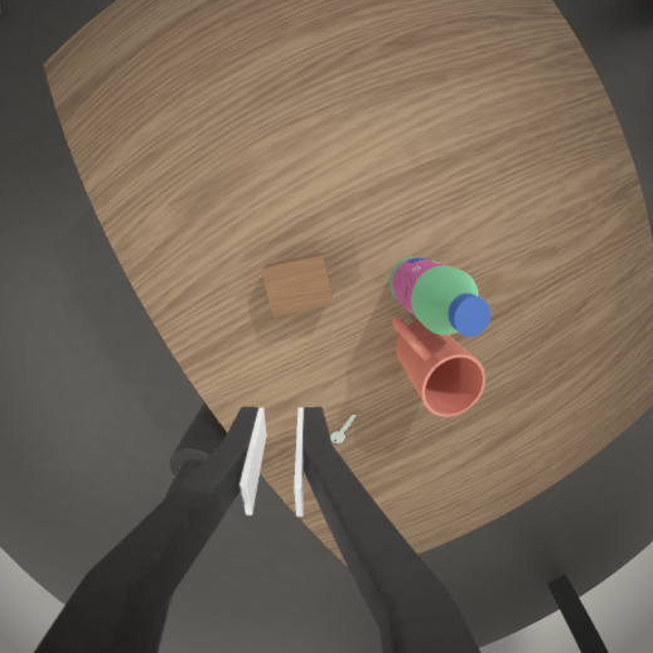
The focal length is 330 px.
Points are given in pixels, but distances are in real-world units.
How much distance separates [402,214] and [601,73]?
4.891 feet

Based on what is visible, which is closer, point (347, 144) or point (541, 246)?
point (347, 144)

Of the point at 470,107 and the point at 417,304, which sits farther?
the point at 470,107

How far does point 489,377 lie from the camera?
41.2cm

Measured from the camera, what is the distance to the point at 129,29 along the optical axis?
258 millimetres

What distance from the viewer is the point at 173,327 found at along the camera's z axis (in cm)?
38.3

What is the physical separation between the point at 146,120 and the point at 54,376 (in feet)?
4.339

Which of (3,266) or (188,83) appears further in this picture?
(3,266)

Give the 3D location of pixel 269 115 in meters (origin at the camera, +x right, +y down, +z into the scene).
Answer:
(-0.064, -0.238, 0.313)

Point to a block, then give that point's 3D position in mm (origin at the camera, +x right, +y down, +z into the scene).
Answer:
[298,284], at (-28, -42, 322)

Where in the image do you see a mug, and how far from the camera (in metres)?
(449, 378), 0.351 metres

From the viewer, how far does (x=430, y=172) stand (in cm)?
33.5

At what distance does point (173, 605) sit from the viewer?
1647 millimetres

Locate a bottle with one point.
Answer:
[440,296]

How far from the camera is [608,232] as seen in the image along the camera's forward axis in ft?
1.157

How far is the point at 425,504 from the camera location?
1.574 feet

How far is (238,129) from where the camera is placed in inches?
12.48

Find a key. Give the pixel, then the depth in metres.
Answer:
(340, 434), 0.427 metres

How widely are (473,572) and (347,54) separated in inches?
94.94

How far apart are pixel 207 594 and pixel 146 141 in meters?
2.399

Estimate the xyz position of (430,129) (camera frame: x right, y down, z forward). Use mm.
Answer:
(122, -228, 320)
